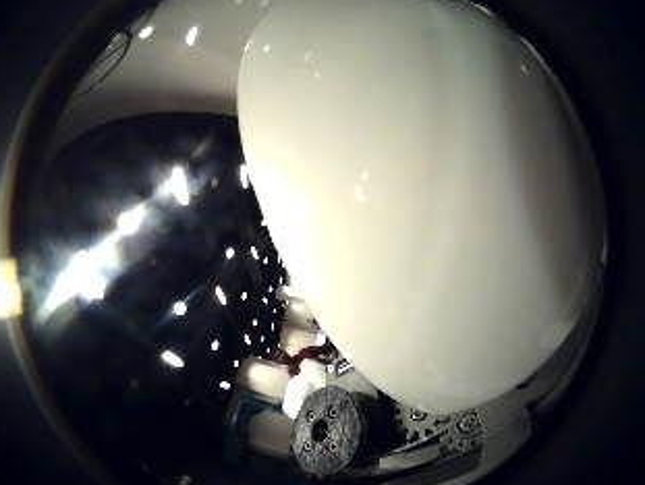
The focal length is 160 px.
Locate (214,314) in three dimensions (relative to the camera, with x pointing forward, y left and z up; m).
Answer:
(3.395, 2.837, -1.913)

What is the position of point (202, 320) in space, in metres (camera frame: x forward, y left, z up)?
(2.973, 2.934, -1.931)

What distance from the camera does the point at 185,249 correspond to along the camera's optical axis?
250.6cm

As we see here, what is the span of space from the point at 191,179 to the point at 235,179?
1289mm

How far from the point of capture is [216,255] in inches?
133.28

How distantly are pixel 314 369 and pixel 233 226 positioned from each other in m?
4.301

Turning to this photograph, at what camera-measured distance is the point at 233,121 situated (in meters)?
2.863

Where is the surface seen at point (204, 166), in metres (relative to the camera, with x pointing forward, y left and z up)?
(2.569, 2.490, 1.586)

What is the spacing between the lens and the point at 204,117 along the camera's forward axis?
210.5cm

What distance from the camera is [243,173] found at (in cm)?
363.0

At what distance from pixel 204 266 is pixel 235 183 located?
2.211 m

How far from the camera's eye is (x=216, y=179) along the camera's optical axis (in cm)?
297.6

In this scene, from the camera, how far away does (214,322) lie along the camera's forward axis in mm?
3379

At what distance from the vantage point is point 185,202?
2.030 meters

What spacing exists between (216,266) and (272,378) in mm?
3969

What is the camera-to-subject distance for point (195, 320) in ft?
9.146
